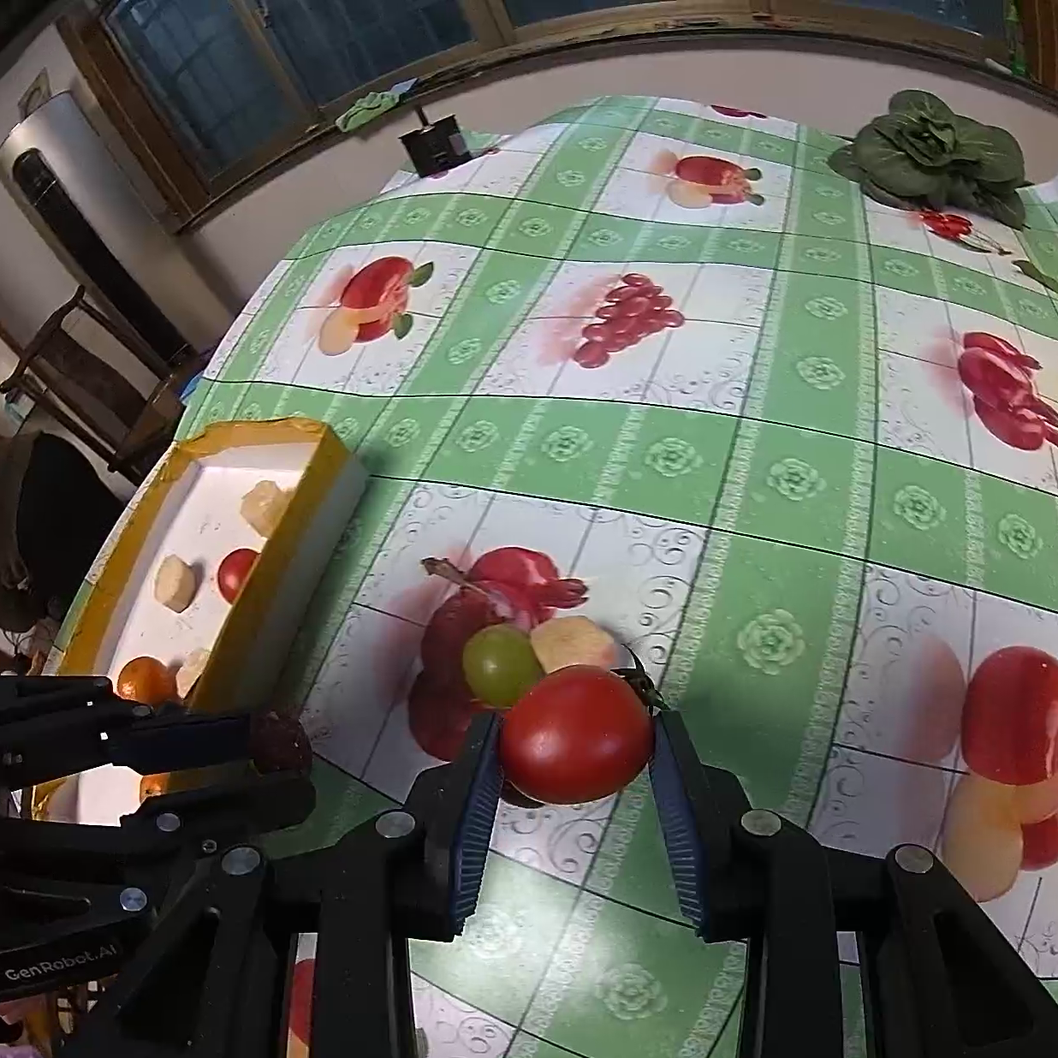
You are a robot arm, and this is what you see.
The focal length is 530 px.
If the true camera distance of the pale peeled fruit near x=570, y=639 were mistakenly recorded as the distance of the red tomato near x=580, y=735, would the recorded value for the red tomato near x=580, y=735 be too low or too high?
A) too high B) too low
A) too high
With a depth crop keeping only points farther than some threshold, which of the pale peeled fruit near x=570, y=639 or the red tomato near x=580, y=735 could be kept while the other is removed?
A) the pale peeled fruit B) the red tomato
A) the pale peeled fruit
